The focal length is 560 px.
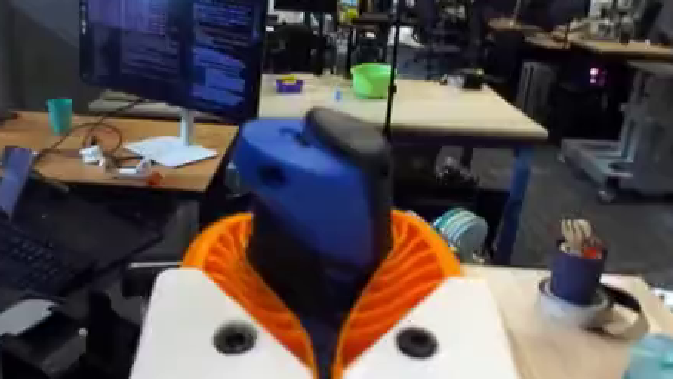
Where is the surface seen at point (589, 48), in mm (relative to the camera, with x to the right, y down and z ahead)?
(1829, -1027, 4181)

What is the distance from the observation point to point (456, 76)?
2925mm

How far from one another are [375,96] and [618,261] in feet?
4.816

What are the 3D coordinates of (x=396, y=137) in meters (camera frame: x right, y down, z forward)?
(0.233, -0.203, 2.224)

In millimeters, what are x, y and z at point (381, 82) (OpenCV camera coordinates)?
(199, -484, 2551)

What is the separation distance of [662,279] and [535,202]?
2.884 feet

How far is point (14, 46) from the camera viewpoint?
9.965ft

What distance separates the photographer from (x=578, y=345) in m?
0.780

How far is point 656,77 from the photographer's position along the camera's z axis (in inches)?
144.01

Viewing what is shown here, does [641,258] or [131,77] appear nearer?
[131,77]

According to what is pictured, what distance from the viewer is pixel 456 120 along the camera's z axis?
2284 millimetres

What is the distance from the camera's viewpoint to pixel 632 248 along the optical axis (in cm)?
298.7

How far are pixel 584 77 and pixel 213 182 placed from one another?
3.852 metres

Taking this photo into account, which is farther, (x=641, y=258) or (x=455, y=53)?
(x=455, y=53)

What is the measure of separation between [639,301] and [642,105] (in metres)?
3.319

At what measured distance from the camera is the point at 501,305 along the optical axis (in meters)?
0.850

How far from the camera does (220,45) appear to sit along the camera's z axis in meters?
1.510

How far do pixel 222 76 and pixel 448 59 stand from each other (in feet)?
13.133

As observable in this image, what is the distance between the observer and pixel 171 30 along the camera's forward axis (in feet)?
5.093

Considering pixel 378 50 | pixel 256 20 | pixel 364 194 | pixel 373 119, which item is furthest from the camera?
pixel 378 50

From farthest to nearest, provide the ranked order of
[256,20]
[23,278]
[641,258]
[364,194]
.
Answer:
1. [641,258]
2. [256,20]
3. [23,278]
4. [364,194]

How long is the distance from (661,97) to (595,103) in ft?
2.728

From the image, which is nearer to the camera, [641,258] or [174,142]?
[174,142]
